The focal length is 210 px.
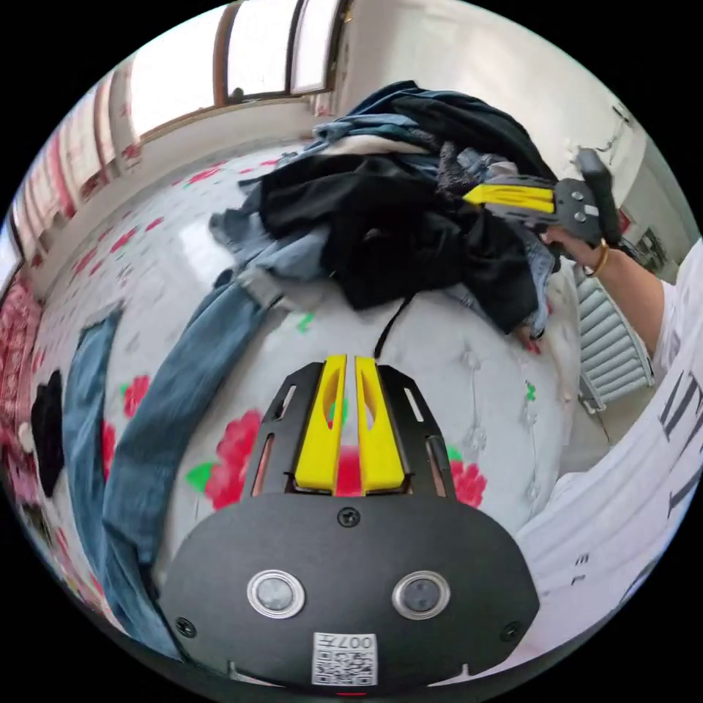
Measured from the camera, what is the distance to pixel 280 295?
315 millimetres

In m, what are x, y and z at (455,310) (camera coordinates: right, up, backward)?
(0.187, 0.087, -0.346)

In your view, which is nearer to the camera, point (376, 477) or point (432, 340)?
point (376, 477)

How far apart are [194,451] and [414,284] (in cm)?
42.3

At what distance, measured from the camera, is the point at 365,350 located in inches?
11.58

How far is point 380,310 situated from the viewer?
326 mm

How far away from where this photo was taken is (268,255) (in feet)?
1.044

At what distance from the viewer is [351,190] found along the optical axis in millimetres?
245

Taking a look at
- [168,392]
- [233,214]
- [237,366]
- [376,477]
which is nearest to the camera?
[376,477]

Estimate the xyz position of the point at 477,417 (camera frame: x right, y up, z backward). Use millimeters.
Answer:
(184, -88, -267)

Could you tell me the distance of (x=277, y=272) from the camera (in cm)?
31.9

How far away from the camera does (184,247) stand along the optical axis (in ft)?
1.221

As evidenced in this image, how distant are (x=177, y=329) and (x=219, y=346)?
132 millimetres

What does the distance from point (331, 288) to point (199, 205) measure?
2.131ft

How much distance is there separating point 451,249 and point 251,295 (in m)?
0.337

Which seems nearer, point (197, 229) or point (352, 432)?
point (352, 432)

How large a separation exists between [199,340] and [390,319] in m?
0.286

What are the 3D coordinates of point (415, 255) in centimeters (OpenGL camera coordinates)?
(10.3, 16.9, -30.9)

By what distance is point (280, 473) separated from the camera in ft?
0.198

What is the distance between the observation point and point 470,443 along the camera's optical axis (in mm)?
249

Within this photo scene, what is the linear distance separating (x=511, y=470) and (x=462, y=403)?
0.469 ft

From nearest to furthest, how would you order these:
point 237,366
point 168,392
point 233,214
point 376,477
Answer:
point 376,477
point 168,392
point 237,366
point 233,214

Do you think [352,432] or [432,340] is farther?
[432,340]
